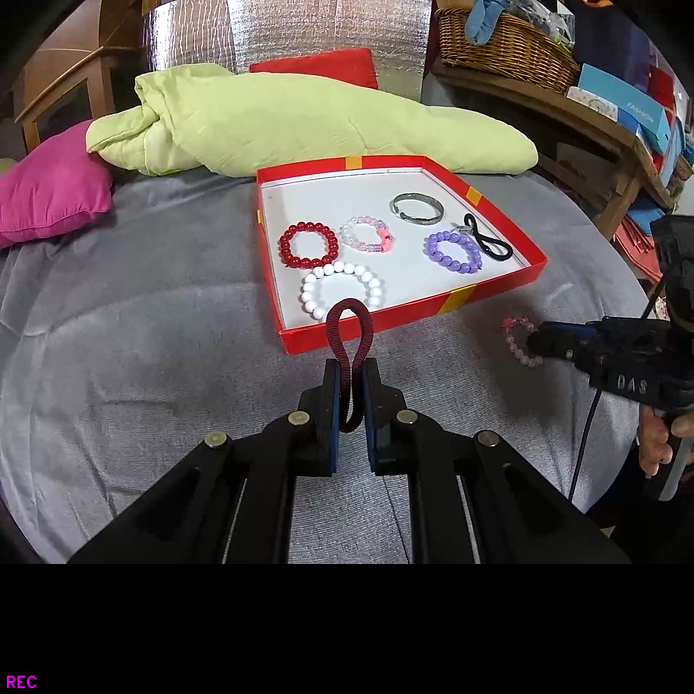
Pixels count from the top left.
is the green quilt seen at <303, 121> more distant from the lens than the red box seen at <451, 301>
Yes.
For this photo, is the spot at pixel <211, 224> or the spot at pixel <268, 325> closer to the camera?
spot at pixel <268, 325>
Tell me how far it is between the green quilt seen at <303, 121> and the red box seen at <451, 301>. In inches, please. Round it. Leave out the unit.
12
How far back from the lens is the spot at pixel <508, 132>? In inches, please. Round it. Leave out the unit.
15
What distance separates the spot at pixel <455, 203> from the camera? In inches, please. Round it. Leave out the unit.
13
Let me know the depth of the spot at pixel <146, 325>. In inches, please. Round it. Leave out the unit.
7
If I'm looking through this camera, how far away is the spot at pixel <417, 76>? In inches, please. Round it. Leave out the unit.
28
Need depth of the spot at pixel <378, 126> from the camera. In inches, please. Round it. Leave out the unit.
14
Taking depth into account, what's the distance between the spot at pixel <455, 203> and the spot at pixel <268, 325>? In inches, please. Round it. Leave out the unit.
11
